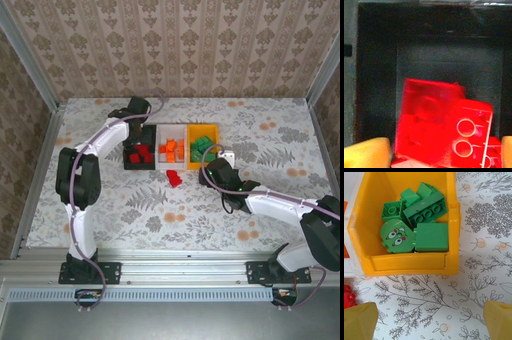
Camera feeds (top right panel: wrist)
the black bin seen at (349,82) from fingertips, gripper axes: 51mm to the left, 28mm up, 16mm forward
